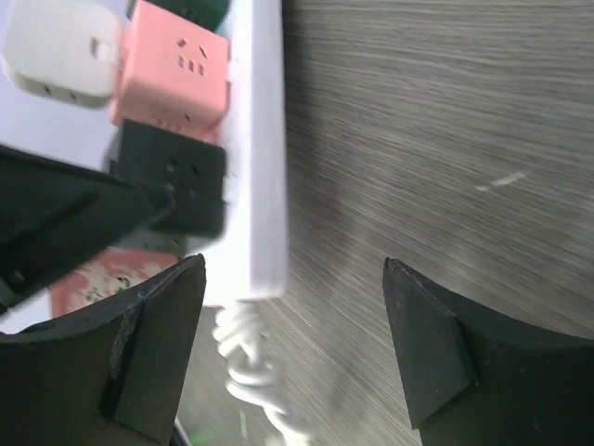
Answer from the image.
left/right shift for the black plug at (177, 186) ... 6 centimeters left.
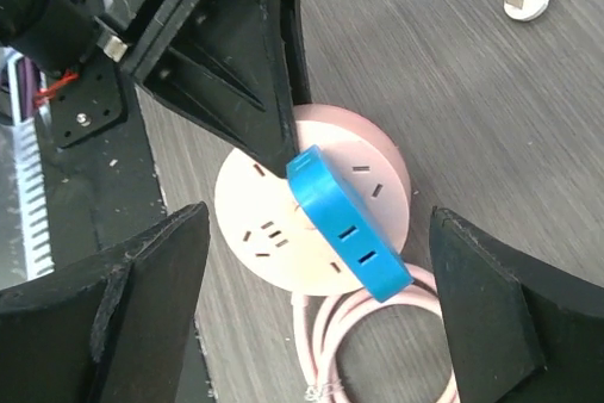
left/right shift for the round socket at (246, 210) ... 4 centimeters left.
